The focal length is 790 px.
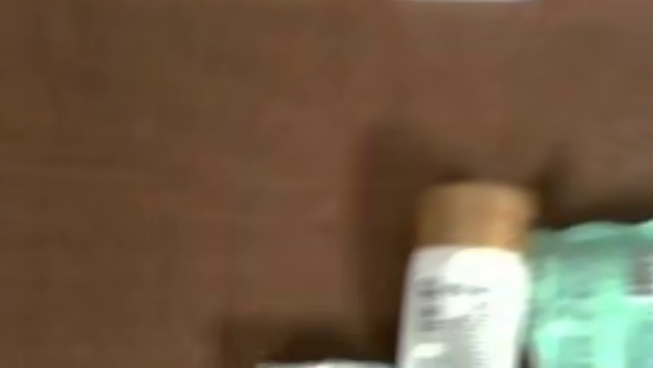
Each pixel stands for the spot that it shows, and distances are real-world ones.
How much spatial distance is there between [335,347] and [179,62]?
0.146 metres

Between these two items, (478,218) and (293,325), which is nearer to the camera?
(478,218)

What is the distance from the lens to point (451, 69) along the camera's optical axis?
0.382m

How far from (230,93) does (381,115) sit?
0.232 feet

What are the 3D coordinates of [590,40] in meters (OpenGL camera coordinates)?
(0.134, 0.073, -0.398)

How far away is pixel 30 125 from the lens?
345 millimetres

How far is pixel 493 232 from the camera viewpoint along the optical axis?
1.033 feet

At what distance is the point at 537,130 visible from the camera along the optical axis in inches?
15.07

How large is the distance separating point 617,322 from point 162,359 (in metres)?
0.188

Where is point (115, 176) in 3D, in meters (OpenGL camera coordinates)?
(-0.092, 0.003, -0.346)

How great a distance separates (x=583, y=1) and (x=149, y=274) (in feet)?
0.830

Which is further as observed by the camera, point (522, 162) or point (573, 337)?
point (522, 162)

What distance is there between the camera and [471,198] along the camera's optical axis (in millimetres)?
320

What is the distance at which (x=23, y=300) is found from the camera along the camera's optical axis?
1.080 feet

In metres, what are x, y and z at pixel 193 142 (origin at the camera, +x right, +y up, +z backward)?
(-0.059, 0.018, -0.355)

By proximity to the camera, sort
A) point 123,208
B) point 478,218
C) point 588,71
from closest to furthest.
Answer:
point 478,218 → point 123,208 → point 588,71

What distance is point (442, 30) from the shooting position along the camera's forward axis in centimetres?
38.6

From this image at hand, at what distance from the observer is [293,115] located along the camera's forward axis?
1.196 feet

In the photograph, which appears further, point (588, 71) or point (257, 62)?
point (588, 71)

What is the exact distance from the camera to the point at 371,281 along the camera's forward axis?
35.4 cm

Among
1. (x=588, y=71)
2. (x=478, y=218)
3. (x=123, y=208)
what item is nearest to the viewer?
(x=478, y=218)

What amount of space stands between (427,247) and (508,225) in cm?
3.4

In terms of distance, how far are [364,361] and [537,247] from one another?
0.090 meters
